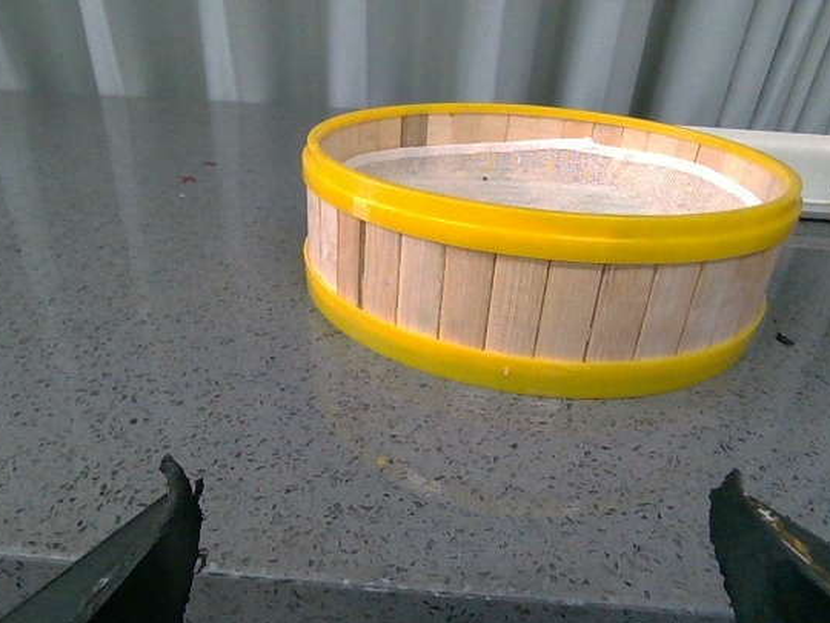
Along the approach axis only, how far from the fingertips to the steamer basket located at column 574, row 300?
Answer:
About 11.5 centimetres, forward only.
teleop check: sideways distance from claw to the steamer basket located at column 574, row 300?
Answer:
Something like 5.2 centimetres to the right.
